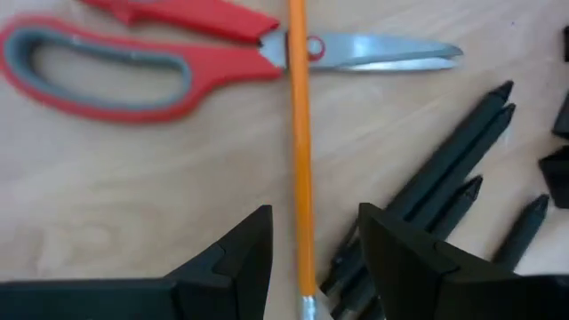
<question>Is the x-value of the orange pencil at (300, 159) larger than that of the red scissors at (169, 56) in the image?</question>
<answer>yes</answer>
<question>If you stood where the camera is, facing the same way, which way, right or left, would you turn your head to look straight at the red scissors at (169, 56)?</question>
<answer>left</answer>
